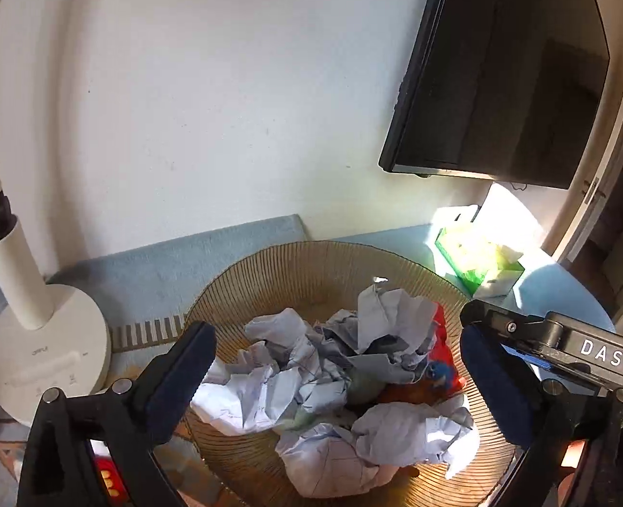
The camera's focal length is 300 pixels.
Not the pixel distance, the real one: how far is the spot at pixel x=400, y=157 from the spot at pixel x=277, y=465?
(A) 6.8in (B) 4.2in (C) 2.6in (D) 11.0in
D
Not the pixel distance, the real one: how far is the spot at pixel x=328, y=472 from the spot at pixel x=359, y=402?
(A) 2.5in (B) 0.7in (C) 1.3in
A
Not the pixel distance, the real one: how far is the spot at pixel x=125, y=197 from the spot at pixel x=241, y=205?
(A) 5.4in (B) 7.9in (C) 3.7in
A
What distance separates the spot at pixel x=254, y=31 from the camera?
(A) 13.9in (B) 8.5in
B
